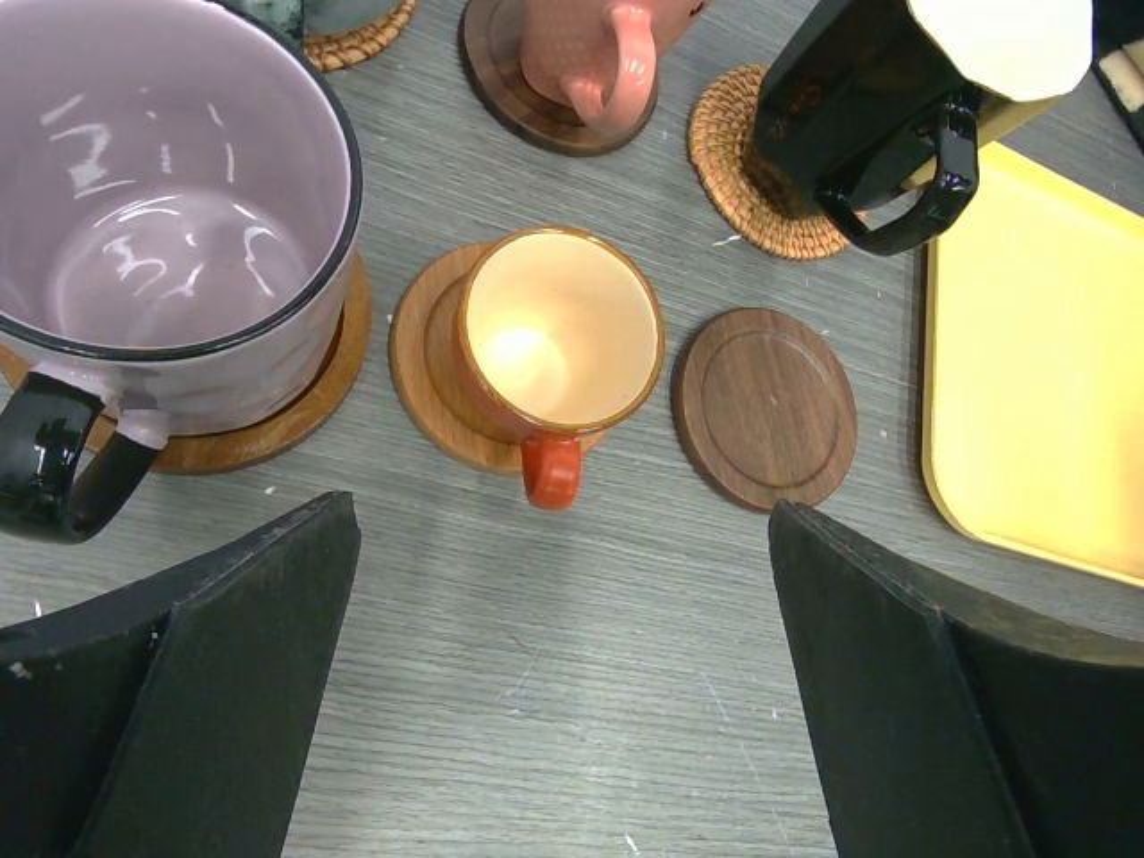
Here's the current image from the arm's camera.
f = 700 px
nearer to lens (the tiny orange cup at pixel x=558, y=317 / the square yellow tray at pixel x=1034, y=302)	The tiny orange cup.
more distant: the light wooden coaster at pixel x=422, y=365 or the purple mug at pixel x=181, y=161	The light wooden coaster.
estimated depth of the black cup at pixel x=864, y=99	24.2 cm.
